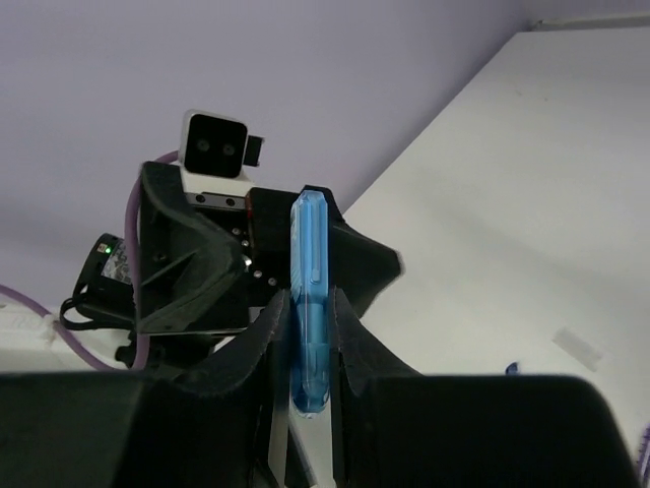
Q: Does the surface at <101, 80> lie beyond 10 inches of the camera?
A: yes
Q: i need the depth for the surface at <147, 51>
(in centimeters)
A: That's 54.4 centimeters.
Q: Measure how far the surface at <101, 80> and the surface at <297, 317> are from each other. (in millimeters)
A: approx 556 millimeters
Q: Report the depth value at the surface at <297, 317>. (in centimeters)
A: 13.5 centimeters from the camera.
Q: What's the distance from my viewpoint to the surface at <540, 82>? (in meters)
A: 0.599 meters from the camera.
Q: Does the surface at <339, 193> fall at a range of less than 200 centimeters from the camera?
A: yes
